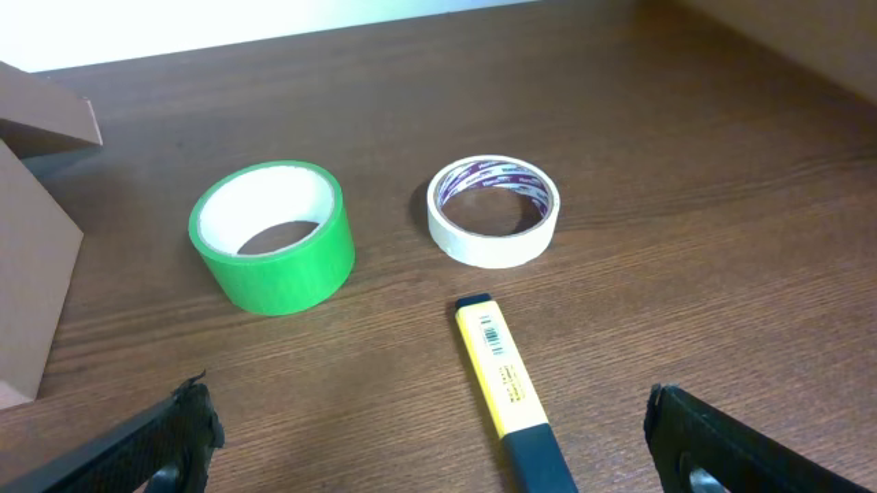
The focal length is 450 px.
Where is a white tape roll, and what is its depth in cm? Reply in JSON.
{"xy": [480, 171], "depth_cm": 33.7}
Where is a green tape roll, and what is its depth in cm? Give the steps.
Pixel: (278, 192)
Opposite edges: (254, 166), (288, 313)
Size in pixels = √((288 - 254)² + (313 - 166)²) = 151 px
Real size ≈ 9.6 cm
Depth = focal length × real size / size in pixels = 450 × 9.6 / 151 = 28.6 cm
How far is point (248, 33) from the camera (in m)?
0.538
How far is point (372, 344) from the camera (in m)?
0.256
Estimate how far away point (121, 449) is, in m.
0.067
